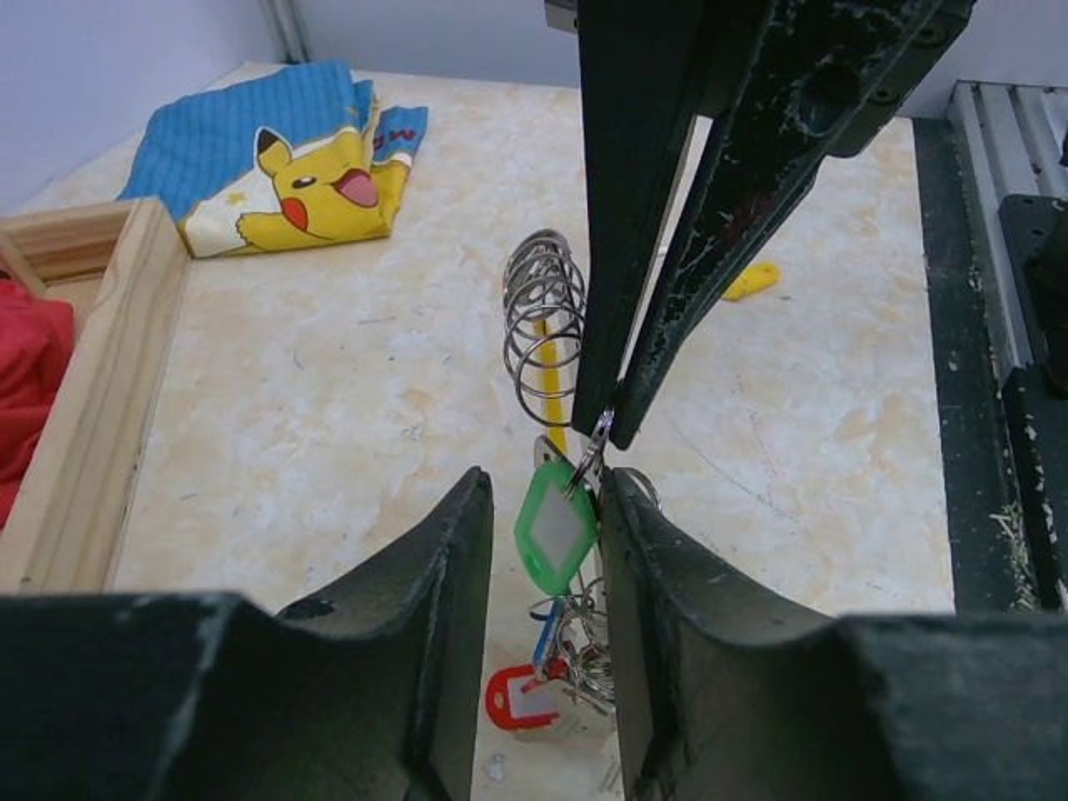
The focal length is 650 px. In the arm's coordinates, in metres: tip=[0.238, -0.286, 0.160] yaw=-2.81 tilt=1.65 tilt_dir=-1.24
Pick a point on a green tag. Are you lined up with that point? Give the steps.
Green tag: pixel (558, 524)
Going straight down, the gripper lands at: (547, 489)
Gap right in the image ≈ 0.002 m
Gap up in the image ≈ -0.005 m
Image right, in the arm's axes = (cos(yaw), sin(yaw)) = (cos(-2.81), sin(-2.81)) = (-0.946, -0.326)
Image up, in the arm's axes = (-sin(yaw), cos(yaw)) = (0.326, -0.946)
Move = gap right × image right + gap up × image up = 0.002 × (-0.946, -0.326) + (-0.005) × (0.326, -0.946) = (-0.004, 0.004) m
New position = tip + move = (0.238, -0.286) + (-0.004, 0.004) = (0.234, -0.282) m
Distance to move = √((-0.004)² + 0.004²) = 0.006 m
Lined up (within 0.02 m)? 0.006 < 0.02, so yes
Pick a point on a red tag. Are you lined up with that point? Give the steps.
Red tag: pixel (518, 701)
Going straight down, the gripper lands at: (547, 489)
Gap right in the image ≈ -0.027 m
Gap up in the image ≈ 0.003 m
Image right, in the arm's axes = (cos(yaw), sin(yaw)) = (cos(-2.81), sin(-2.81)) = (-0.946, -0.326)
Image up, in the arm's axes = (-sin(yaw), cos(yaw)) = (0.326, -0.946)
Move = gap right × image right + gap up × image up = -0.027 × (-0.946, -0.326) + 0.003 × (0.326, -0.946) = (0.027, 0.006) m
New position = tip + move = (0.238, -0.286) + (0.027, 0.006) = (0.265, -0.280) m
Distance to move = √(0.027² + 0.006²) = 0.028 m
Lined up (within 0.02 m)? 0.028 ≥ 0.02, so no
